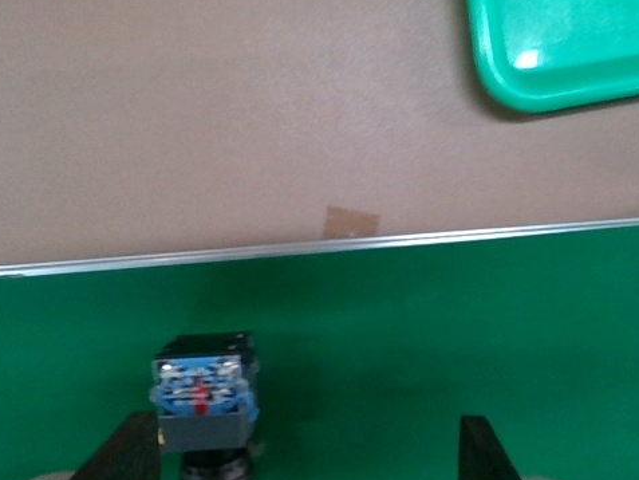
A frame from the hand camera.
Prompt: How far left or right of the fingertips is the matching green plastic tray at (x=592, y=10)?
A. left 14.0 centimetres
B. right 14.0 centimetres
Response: B.

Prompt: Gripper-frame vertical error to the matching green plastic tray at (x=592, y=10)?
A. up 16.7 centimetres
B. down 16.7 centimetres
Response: A.

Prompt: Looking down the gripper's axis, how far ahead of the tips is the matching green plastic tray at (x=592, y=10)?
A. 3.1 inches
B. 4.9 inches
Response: B.

